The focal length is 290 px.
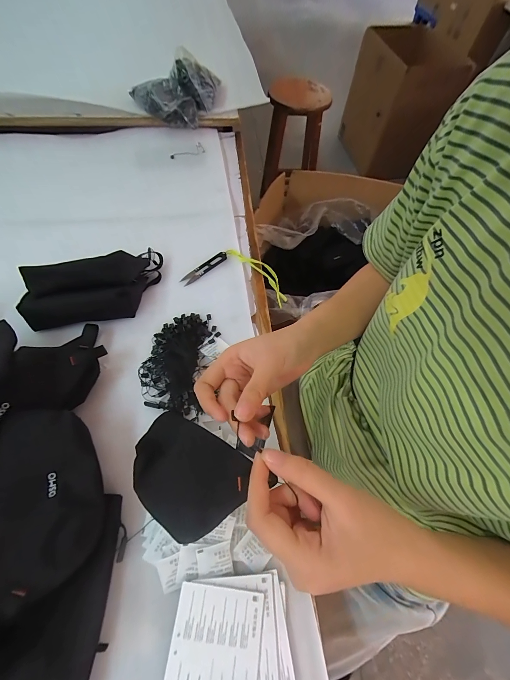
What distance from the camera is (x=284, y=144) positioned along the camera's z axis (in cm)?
153.4

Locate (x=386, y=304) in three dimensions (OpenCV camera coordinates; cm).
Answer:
(13.4, -3.6, 29.1)

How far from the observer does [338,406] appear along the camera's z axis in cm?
38.6

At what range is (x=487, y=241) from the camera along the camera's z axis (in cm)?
19.7

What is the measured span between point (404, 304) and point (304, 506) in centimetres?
19.1

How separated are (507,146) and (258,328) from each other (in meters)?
0.366

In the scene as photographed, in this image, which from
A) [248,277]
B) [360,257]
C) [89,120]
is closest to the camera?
[248,277]

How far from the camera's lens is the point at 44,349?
0.375 metres

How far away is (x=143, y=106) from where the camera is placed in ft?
2.300

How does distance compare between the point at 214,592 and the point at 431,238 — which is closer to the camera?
the point at 431,238

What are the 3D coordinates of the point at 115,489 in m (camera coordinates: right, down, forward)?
(-0.176, 0.189, 0.359)

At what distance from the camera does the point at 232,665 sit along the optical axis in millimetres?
284

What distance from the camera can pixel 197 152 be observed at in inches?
27.80

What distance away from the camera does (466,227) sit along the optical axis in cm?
20.8

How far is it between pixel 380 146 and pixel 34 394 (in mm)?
2203

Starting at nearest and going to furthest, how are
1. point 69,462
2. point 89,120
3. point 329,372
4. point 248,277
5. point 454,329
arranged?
point 454,329 → point 69,462 → point 329,372 → point 248,277 → point 89,120

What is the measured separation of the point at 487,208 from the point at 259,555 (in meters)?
0.399

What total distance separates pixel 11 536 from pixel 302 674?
32.6 centimetres

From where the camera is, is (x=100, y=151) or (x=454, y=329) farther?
(x=100, y=151)

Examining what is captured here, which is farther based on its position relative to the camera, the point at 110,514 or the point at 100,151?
the point at 100,151

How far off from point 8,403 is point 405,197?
1.637ft

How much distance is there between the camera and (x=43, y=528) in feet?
0.940

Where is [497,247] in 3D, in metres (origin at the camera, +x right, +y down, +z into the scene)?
(0.164, -0.063, 0.193)
